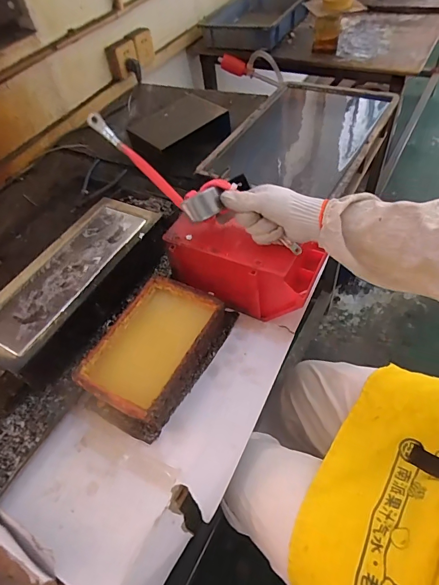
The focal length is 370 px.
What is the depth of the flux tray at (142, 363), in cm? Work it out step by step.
Edges: (201, 291), (108, 422)
Real size ≈ 23.2 cm
Size in the image = √((201 − 108)² + (422 − 291)²) = 161 px
Depth = focal length × real size ÷ size in the image = 370 × 23.2 ÷ 161 = 53.3 cm
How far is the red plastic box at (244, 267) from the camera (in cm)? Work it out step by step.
Edges: (163, 240), (315, 281)
Real size ≈ 24.6 cm
Size in the image = √((315 − 163)² + (281 − 240)²) = 157 px
Depth = focal length × real size ÷ size in the image = 370 × 24.6 ÷ 157 = 58.0 cm
